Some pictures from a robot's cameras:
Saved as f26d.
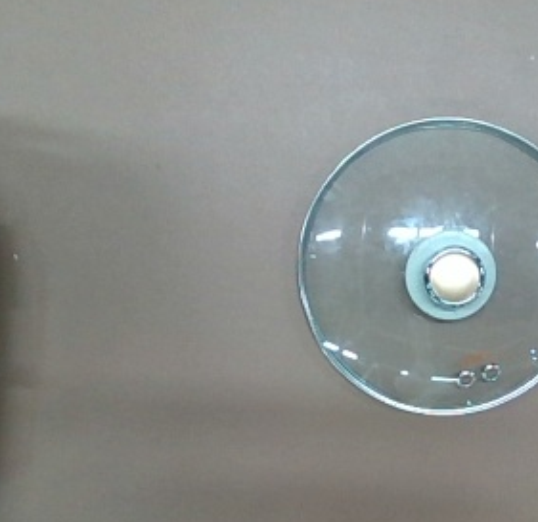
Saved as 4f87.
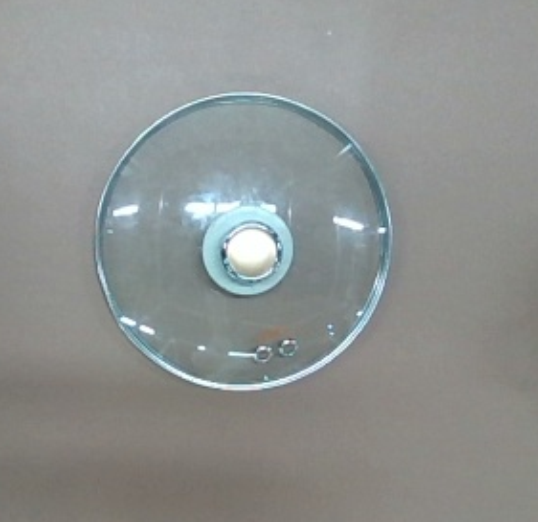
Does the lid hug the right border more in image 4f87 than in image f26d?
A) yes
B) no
B
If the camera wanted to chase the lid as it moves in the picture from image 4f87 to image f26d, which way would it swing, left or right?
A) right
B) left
A
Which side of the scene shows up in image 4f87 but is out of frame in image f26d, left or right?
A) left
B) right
B
